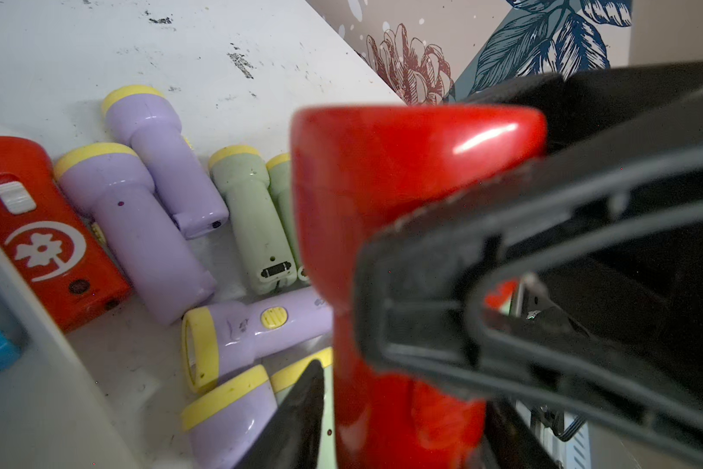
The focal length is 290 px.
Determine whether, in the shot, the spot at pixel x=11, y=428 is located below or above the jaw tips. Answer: below
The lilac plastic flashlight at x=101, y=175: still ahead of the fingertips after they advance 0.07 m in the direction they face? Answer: yes
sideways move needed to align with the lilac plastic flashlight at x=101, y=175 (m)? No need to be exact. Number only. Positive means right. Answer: -0.19
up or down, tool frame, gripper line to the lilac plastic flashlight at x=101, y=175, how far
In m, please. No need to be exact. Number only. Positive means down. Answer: -0.02
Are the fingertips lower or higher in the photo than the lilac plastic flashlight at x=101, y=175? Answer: lower
